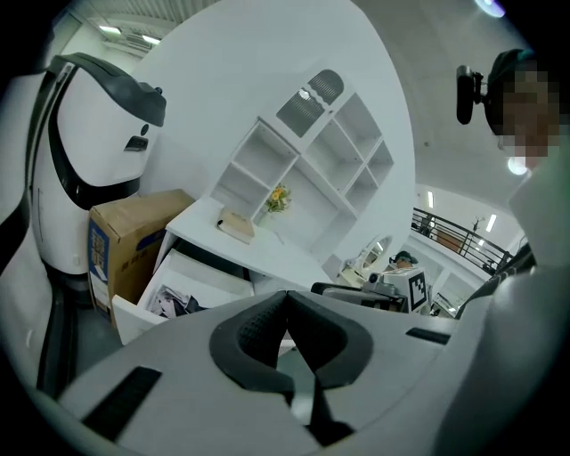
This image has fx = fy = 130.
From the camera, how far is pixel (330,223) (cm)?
about 126.3 cm
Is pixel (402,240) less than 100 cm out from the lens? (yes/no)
no
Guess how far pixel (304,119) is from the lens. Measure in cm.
about 62.7 cm
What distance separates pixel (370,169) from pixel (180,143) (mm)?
about 1592 mm
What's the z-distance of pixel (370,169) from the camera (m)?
about 1.130 m
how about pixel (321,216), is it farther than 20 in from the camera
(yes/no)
yes
